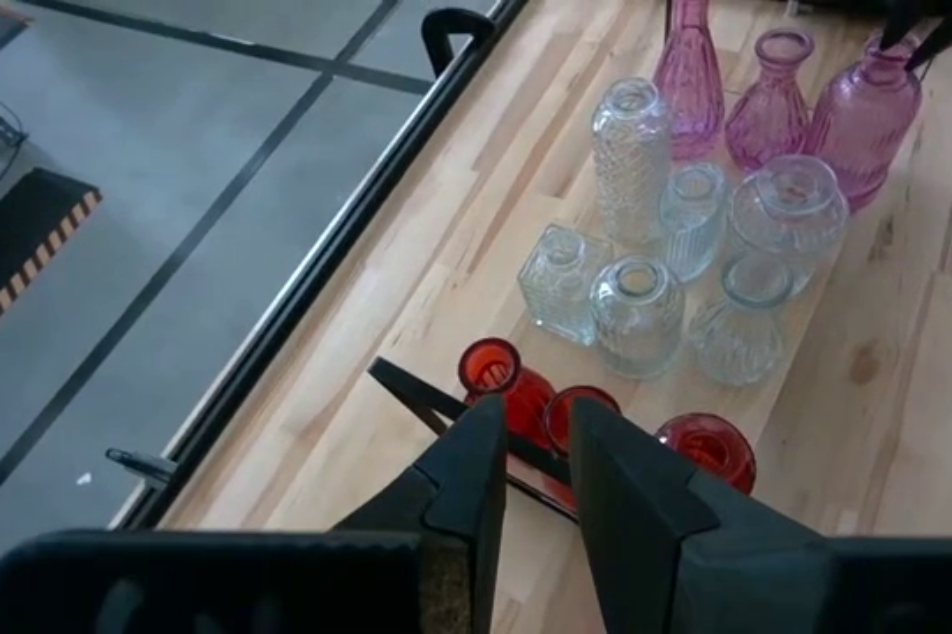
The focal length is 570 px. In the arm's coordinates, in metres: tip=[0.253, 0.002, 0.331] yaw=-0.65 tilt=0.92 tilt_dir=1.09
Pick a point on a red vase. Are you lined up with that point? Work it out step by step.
Red vase: pixel (697, 434)
Spot straight below the gripper: (615, 599)
Error right in the picture ≈ 0.051 m
Error up in the picture ≈ 0.054 m
Picture right, in the arm's axes = (cos(yaw), sin(yaw)) = (cos(-0.65), sin(-0.65)) = (0.796, -0.605)
Picture up, in the arm's axes = (-sin(yaw), cos(yaw)) = (0.605, 0.796)
Move = error right × picture right + error up × picture up = 0.051 × (0.796, -0.605) + 0.054 × (0.605, 0.796) = (0.073, 0.012) m
Goal = tip + move = (0.253, 0.002) + (0.073, 0.012) = (0.326, 0.014) m
Distance to move = √(0.073² + 0.012²) = 0.074 m
Lined up (within 0.02 m)? 0.074 ≥ 0.02, so no
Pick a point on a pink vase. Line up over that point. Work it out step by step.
Pink vase: pixel (870, 97)
Spot straight below the gripper: (615, 599)
Error right in the picture ≈ 0.202 m
Error up in the picture ≈ 0.278 m
Picture right, in the arm's axes = (cos(yaw), sin(yaw)) = (cos(-0.65), sin(-0.65)) = (0.796, -0.605)
Picture up, in the arm's axes = (-sin(yaw), cos(yaw)) = (0.605, 0.796)
Move = error right × picture right + error up × picture up = 0.202 × (0.796, -0.605) + 0.278 × (0.605, 0.796) = (0.329, 0.099) m
Goal = tip + move = (0.253, 0.002) + (0.329, 0.099) = (0.582, 0.101) m
Distance to move = √(0.329² + 0.099²) = 0.344 m
Lined up to begin with (within 0.02 m)? 0.344 ≥ 0.02, so no
